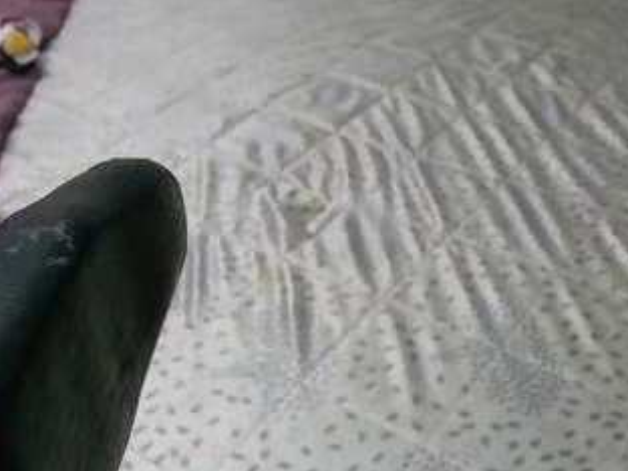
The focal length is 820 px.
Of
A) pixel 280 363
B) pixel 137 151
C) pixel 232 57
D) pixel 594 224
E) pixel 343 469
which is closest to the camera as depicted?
pixel 343 469

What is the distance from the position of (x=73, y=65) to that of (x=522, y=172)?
57.0 centimetres

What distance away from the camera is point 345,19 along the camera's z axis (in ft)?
3.454

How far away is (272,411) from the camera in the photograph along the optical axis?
563 millimetres

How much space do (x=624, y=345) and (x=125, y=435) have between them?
0.538 m

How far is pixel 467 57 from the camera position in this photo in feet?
3.093

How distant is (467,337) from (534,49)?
19.02 inches

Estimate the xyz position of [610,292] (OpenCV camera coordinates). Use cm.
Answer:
(22.6, 4.4, 61.4)

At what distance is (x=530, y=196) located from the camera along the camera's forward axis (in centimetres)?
72.0

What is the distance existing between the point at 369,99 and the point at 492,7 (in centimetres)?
29.6

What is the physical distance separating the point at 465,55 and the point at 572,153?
0.773 feet

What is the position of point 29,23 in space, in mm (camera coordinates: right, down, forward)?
(-351, -264, 1028)

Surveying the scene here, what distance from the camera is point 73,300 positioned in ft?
0.242

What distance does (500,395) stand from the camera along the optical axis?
0.550m

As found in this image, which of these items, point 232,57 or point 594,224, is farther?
point 232,57

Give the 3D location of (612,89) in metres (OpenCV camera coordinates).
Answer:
(0.326, -0.158, 0.858)

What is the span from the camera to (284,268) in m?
0.676

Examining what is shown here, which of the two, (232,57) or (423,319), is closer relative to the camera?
(423,319)

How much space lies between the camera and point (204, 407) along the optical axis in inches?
22.60

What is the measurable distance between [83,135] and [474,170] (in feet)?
1.339

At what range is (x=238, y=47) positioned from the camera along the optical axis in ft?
3.311

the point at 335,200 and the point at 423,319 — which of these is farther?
the point at 335,200

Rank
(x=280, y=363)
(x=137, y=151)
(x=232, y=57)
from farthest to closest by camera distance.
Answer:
1. (x=232, y=57)
2. (x=137, y=151)
3. (x=280, y=363)
